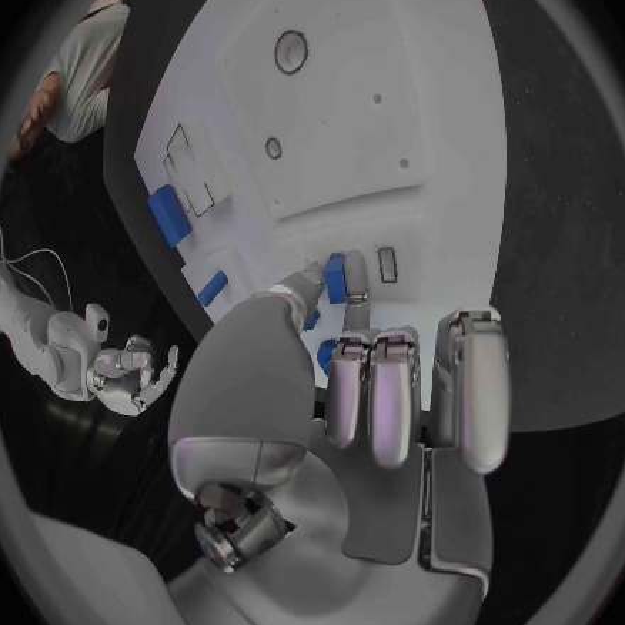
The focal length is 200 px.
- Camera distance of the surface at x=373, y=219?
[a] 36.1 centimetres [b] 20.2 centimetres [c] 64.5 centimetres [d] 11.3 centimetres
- [d]
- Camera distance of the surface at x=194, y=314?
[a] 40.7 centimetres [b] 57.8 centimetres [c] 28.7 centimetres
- [a]
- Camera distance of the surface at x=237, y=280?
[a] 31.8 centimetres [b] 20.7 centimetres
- [b]
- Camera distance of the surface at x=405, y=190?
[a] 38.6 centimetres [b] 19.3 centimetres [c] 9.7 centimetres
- [c]
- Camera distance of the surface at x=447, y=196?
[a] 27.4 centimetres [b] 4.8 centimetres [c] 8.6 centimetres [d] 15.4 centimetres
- [c]
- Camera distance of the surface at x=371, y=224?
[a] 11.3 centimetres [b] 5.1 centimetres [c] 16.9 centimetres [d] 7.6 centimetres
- [a]
